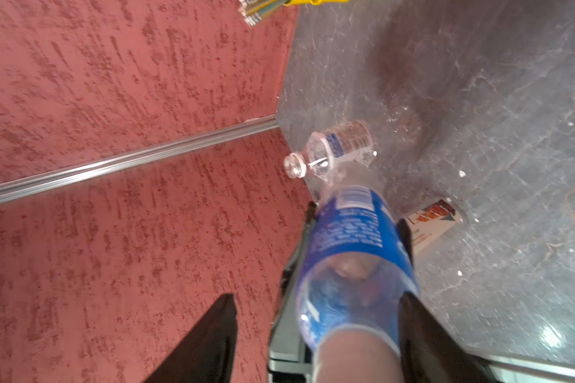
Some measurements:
To center the gripper on the small white cap @ 293,164, go left or right? -> Left, as far as I can tell.
How far away along the pointing direction is the small white cap @ 293,164 from the gripper fingertips? -> It's 8.7 inches.
